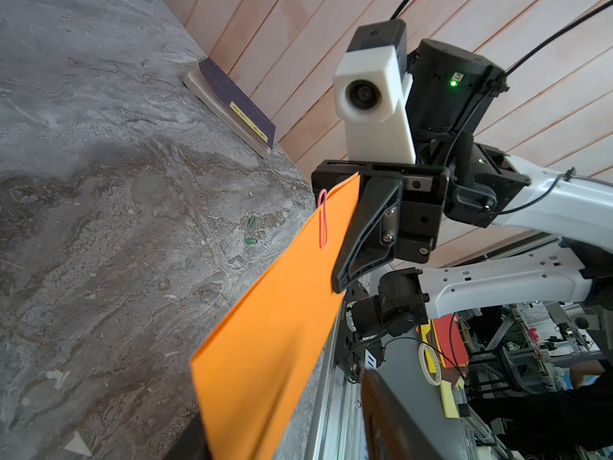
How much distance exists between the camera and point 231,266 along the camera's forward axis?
0.345 m

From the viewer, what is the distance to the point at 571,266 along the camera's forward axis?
0.352 m

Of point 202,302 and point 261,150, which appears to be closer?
point 202,302

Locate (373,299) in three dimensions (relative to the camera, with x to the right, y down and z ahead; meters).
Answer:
(0.117, 0.116, 0.455)

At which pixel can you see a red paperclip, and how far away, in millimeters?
(323, 219), 127 millimeters

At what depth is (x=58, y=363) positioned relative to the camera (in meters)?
0.188

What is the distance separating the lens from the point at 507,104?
0.527m

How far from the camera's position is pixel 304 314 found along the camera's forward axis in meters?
0.118

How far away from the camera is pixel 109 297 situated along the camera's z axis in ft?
0.755

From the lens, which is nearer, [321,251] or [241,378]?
[241,378]

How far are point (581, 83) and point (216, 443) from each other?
73.7 cm

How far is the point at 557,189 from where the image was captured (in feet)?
0.906

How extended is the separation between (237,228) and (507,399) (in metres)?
2.641

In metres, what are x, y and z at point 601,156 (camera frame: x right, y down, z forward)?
(0.588, -0.138, 0.532)

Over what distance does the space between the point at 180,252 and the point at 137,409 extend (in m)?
0.147

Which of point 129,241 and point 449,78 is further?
point 129,241

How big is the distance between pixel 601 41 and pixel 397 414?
0.704m

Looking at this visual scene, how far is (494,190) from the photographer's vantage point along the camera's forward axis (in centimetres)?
27.0
